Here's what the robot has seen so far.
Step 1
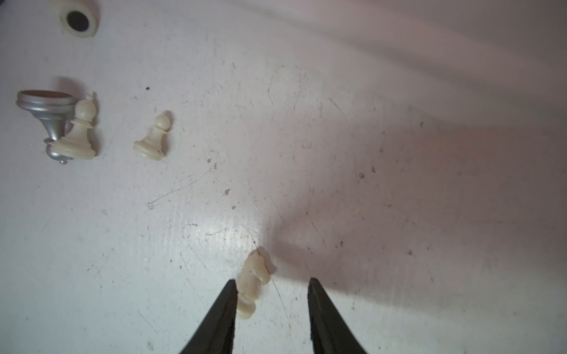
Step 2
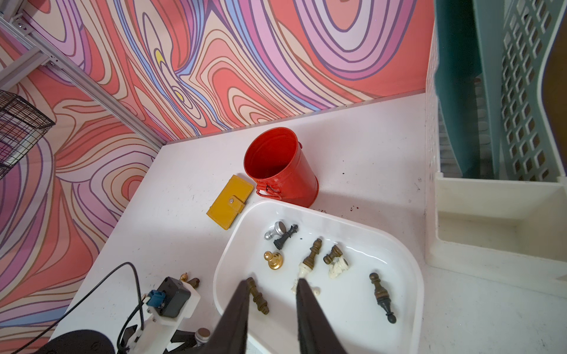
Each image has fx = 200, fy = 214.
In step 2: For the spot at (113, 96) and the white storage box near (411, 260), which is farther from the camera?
The spot at (113, 96)
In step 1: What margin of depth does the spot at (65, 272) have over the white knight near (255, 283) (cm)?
Around 3.7 centimetres
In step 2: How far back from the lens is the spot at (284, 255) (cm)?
Around 33.5 centimetres
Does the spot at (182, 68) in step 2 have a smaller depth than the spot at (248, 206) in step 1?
Nope
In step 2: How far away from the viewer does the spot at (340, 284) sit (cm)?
Around 27.8 centimetres
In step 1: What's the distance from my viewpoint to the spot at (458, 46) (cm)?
Around 8.9 centimetres
